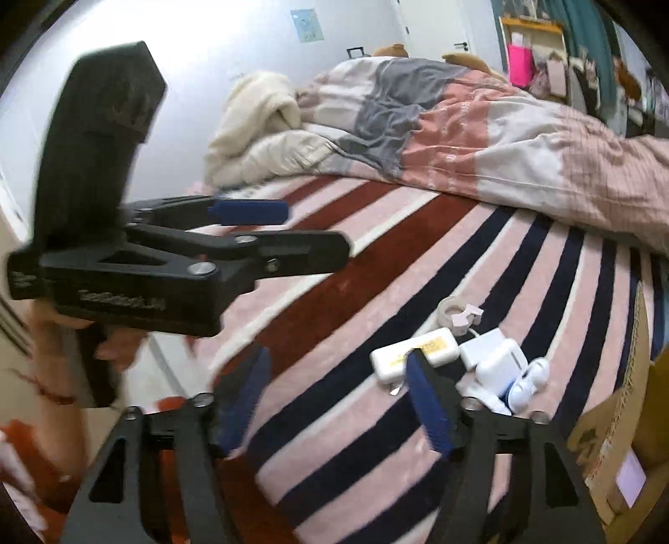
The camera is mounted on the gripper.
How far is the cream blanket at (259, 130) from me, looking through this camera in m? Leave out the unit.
0.577
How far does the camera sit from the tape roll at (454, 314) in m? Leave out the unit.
0.255
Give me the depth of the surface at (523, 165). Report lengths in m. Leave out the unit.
0.292
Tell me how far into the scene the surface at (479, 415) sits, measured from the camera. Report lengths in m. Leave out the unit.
0.066
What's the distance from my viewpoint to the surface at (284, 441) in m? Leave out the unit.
0.206
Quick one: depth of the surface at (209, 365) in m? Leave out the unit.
0.287
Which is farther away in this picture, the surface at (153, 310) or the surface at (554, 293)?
surface at (554, 293)
